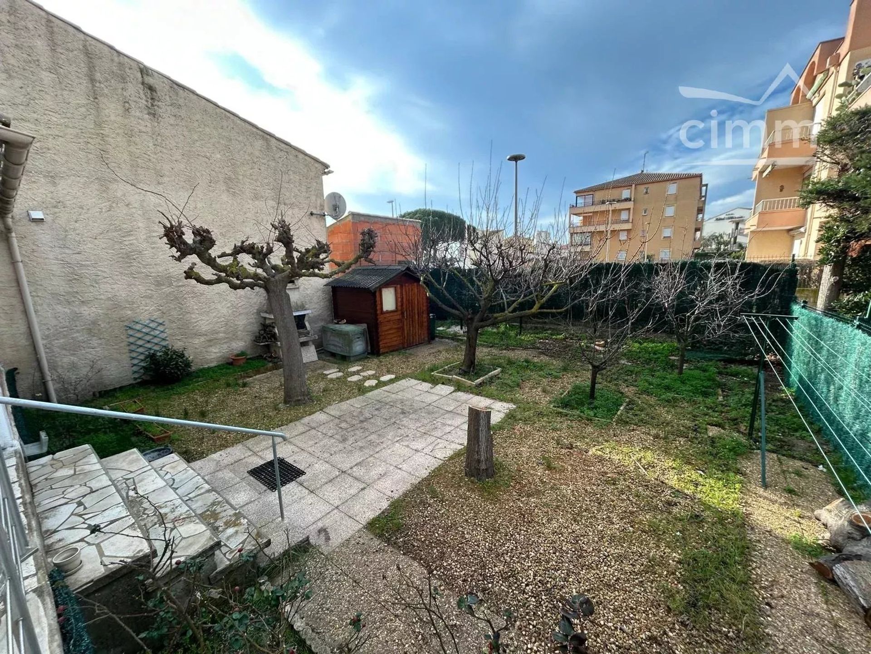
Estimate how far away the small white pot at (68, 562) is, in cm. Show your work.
Edge pixels: (51, 560), (82, 560)
Actual span ≈ 19.4 cm
Apparent span = 82 - 51 = 31 px
Focal length ≈ 330 px
Depth = focal length * actual span / apparent span = 330 * 19.4 / 31 = 206.5 cm
